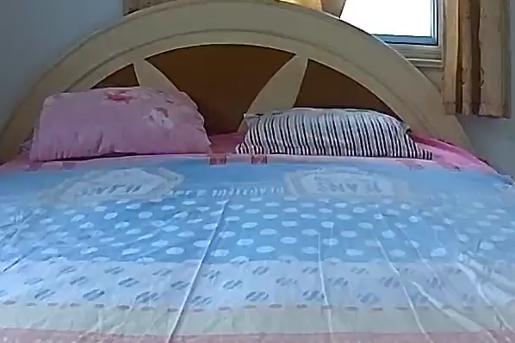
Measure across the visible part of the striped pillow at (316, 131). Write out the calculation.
Actual size ≈ 55.4 cm
Edge pixels: (243, 129), (409, 134)
Size in the image = √((409 - 243)² + (134 - 129)²) = 166 px
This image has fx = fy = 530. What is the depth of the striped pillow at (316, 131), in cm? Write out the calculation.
Distance from the camera = focal length · actual size / size in the image = 530 · 55.4 / 166 = 176.9 cm
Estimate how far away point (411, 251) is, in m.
0.864
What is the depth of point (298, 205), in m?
1.115
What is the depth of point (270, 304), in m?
0.684
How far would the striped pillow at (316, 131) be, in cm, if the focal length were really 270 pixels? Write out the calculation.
Distance from the camera = focal length · actual size / size in the image = 270 · 55.4 / 166 = 90.1 cm
